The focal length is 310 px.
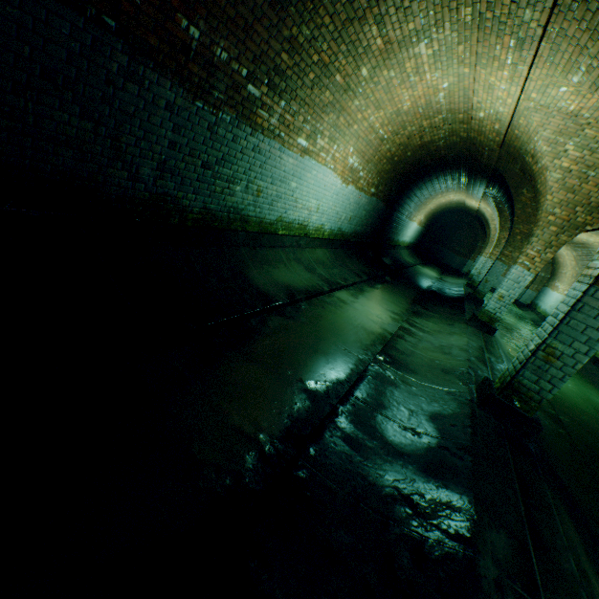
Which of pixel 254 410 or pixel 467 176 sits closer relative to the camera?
pixel 254 410

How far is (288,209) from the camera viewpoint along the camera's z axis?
21.1 feet

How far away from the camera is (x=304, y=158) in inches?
232

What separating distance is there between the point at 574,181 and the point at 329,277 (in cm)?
547

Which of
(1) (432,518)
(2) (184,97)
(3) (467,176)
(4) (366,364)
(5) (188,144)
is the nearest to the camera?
(1) (432,518)

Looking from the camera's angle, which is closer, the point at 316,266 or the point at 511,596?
the point at 511,596

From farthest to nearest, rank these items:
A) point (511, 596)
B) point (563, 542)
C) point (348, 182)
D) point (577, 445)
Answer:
point (348, 182) > point (577, 445) > point (563, 542) > point (511, 596)

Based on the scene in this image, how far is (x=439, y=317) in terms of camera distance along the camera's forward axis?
868cm

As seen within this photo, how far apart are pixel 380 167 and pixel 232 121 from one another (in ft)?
20.6

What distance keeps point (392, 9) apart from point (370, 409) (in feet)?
17.1

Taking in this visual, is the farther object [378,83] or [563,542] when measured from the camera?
[378,83]

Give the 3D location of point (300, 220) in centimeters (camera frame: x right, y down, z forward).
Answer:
(3, -184, 716)

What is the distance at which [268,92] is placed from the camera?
427cm

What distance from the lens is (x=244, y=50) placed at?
3.61 meters

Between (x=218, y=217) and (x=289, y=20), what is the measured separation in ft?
8.72

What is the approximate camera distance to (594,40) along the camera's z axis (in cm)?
347

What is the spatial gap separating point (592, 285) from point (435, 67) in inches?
185

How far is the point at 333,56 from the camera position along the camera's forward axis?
4.58 meters

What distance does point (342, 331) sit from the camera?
5.33 m

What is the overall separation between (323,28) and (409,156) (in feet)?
21.7

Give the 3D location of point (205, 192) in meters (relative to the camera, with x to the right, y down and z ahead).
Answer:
(-1.35, -1.52, 4.39)

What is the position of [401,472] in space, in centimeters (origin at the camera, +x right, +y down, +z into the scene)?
(87, 148, 261)

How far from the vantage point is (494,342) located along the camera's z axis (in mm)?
7517
